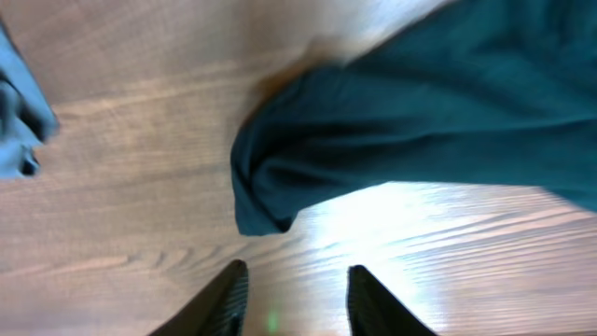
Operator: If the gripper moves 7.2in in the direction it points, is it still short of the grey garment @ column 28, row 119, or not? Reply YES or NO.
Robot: NO
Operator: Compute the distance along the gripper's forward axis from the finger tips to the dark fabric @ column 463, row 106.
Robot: Estimated 12cm.
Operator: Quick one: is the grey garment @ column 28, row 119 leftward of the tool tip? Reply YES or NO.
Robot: YES
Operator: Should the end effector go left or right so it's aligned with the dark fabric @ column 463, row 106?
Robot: Right for the dark fabric @ column 463, row 106.
